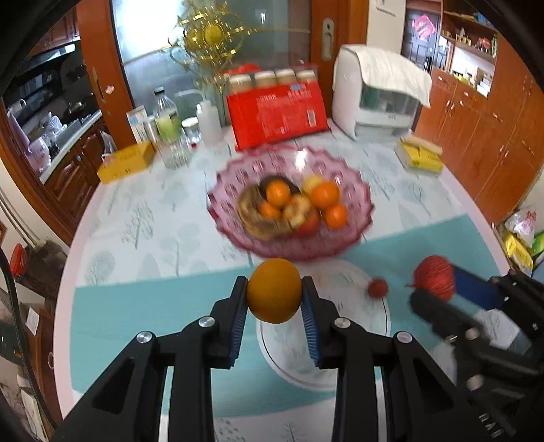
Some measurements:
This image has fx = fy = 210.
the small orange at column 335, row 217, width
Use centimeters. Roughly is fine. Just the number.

4

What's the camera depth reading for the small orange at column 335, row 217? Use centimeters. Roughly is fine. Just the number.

31

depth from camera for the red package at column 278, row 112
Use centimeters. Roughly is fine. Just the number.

47

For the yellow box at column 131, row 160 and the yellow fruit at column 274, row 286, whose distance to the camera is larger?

yellow box

